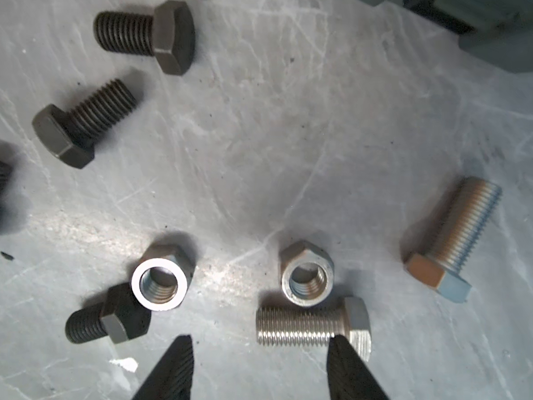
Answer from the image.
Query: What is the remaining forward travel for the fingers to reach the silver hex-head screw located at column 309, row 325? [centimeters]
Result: 3.0
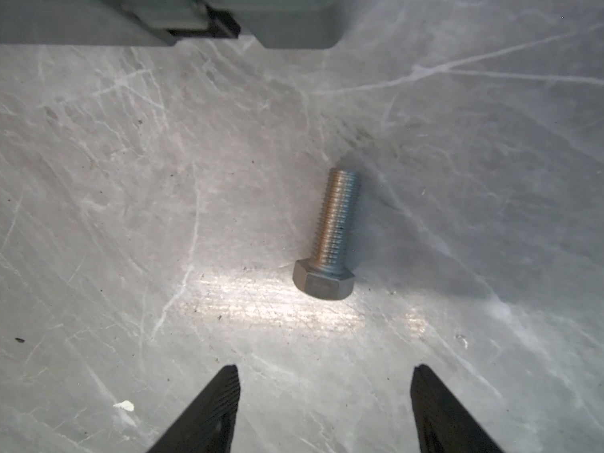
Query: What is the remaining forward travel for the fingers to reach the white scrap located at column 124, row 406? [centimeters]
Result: 3.9
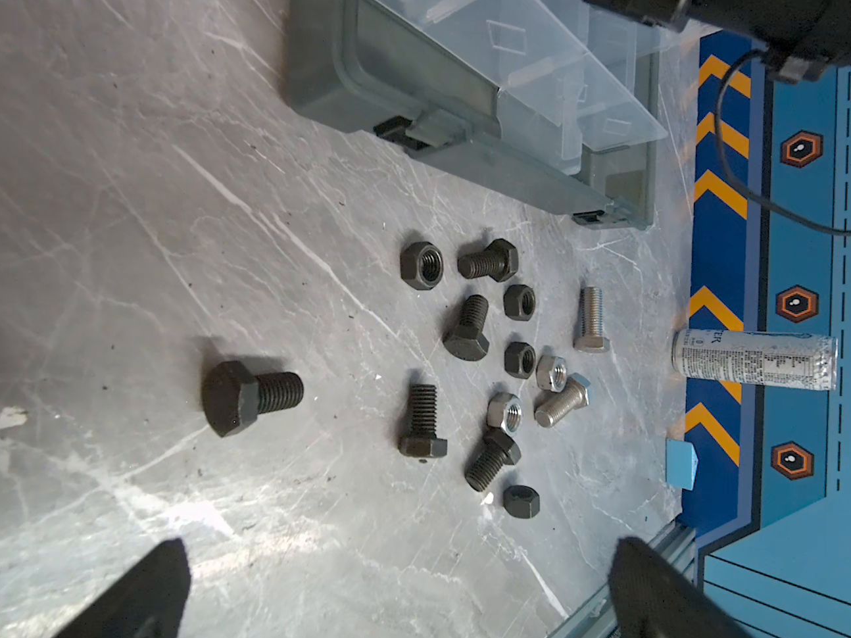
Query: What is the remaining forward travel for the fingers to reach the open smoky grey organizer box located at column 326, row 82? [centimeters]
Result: 10.6
